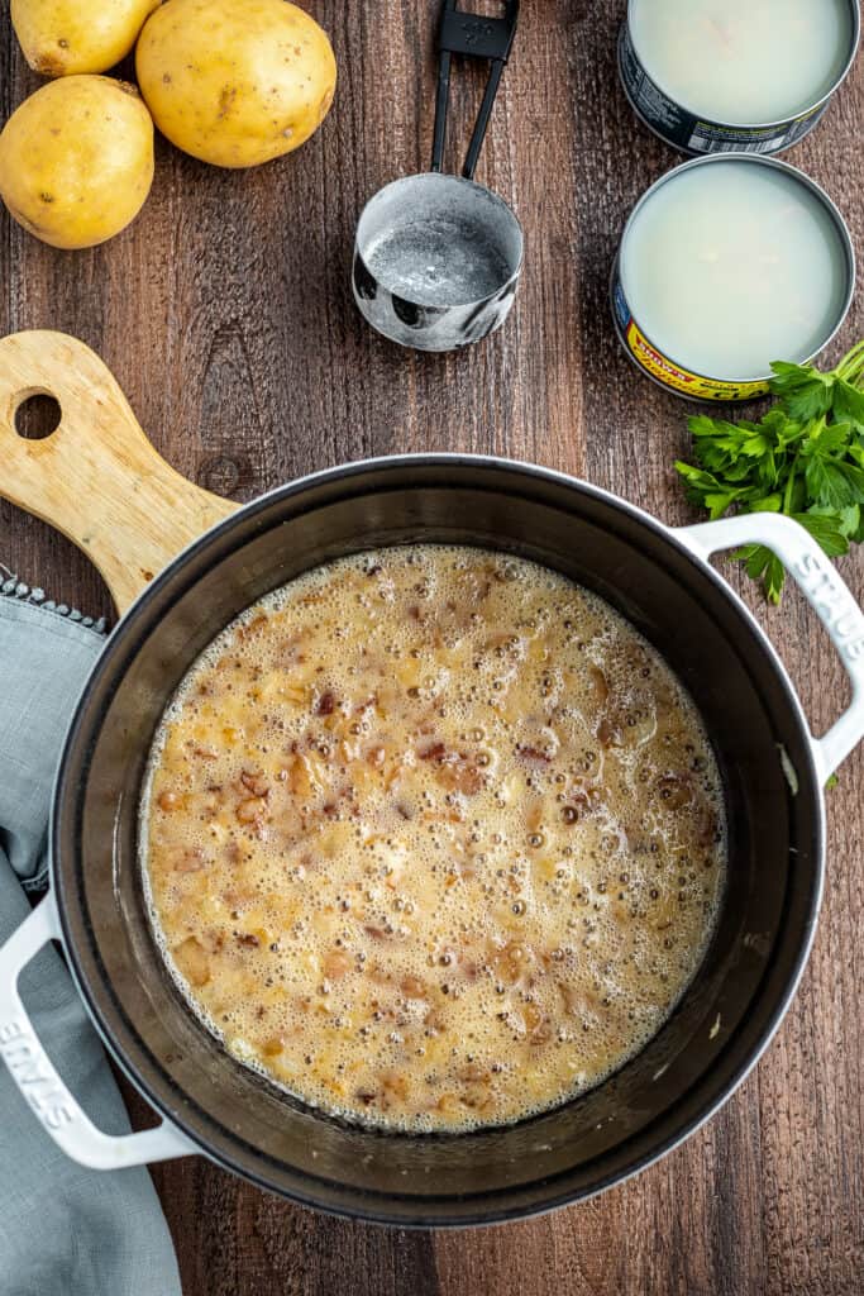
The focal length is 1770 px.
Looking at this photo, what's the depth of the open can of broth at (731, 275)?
57.1 cm
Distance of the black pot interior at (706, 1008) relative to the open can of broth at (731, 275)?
23.2 cm
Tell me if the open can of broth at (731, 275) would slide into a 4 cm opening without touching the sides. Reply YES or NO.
NO
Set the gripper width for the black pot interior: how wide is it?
22.8 cm
